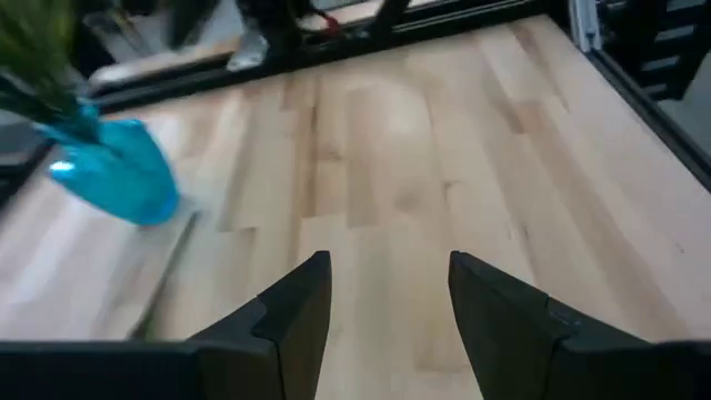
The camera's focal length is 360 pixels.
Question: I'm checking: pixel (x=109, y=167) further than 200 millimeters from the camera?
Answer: yes

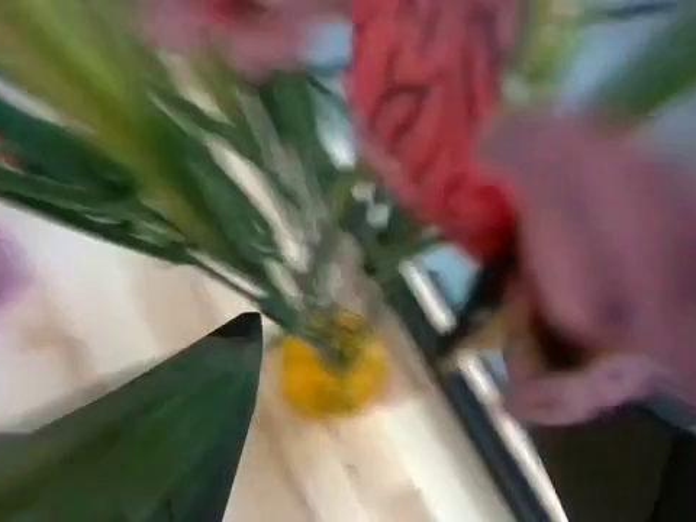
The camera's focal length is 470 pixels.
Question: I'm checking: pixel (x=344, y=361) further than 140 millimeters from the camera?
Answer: yes

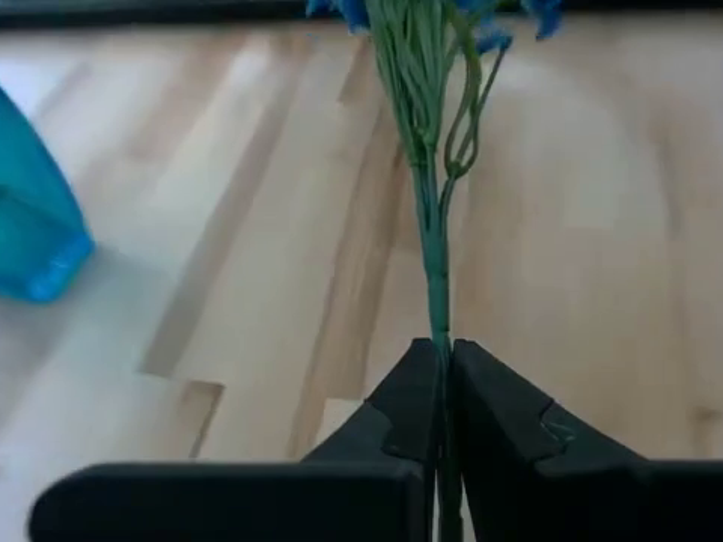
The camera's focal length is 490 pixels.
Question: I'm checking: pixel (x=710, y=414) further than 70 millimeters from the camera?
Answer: yes

